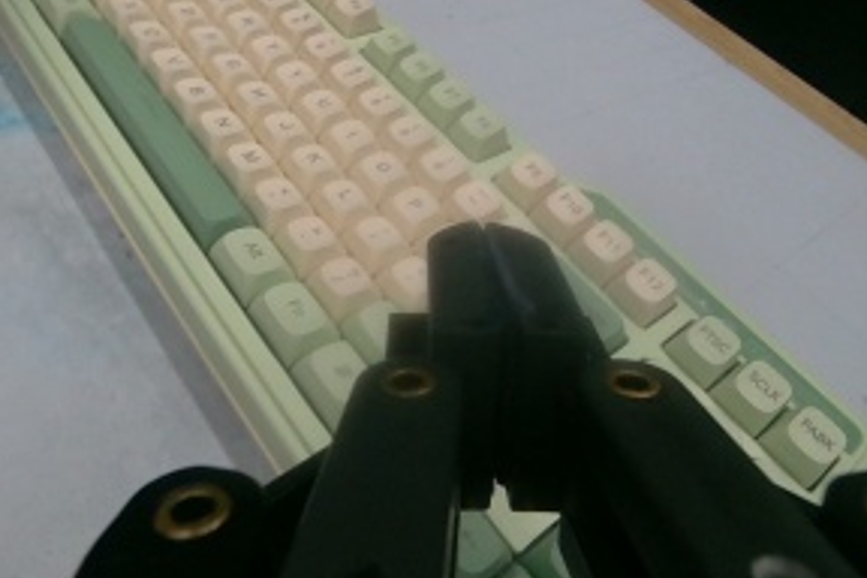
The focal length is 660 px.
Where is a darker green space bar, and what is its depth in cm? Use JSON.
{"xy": [206, 206], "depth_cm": 19.9}
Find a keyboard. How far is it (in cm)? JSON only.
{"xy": [287, 146], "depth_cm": 22.6}
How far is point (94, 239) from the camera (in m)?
0.215
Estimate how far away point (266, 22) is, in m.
0.266
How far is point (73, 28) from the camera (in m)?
0.238
